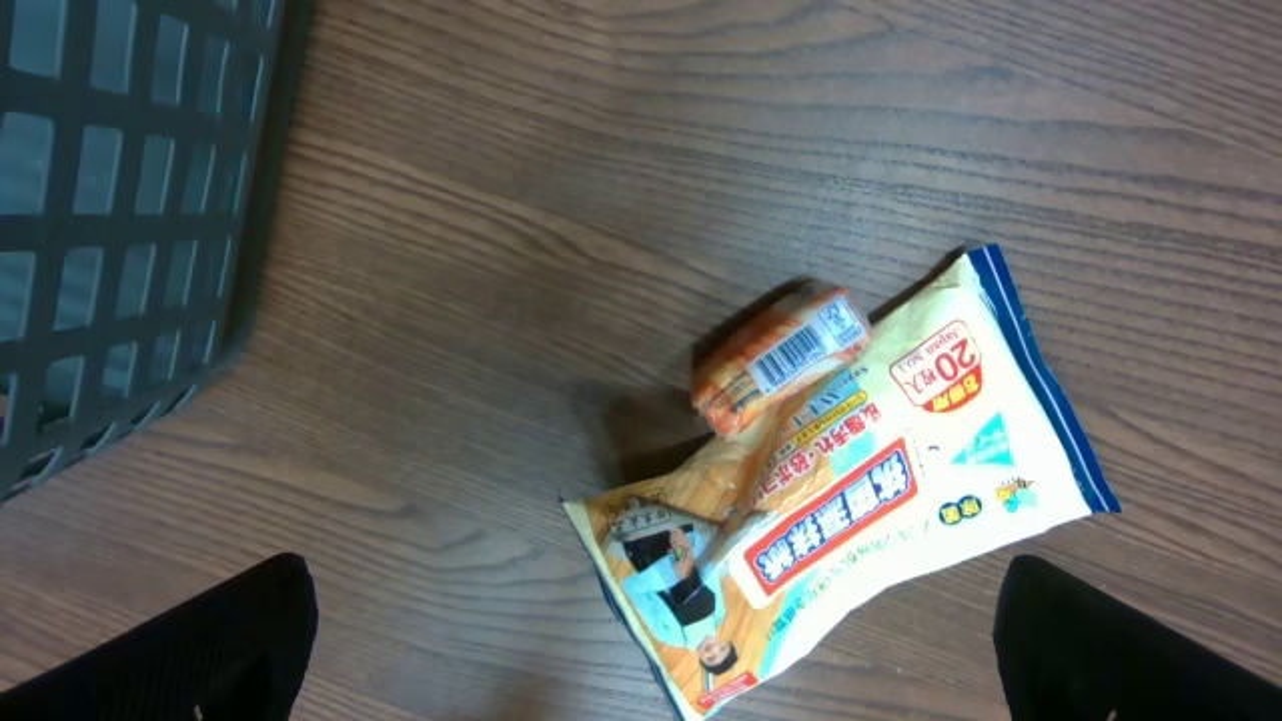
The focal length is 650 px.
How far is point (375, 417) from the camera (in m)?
0.326
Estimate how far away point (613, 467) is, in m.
0.322
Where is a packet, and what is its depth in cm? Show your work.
Position in the image: (906, 459)
Edge pixels: (602, 581), (1040, 361)
Size in the image = √((1040 - 602)² + (581 - 361)²) = 490 px
Physical size ≈ 21.5 cm
Distance = focal length × physical size / size in the image = 650 × 21.5 / 490 = 28.5 cm
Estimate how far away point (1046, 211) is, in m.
0.286
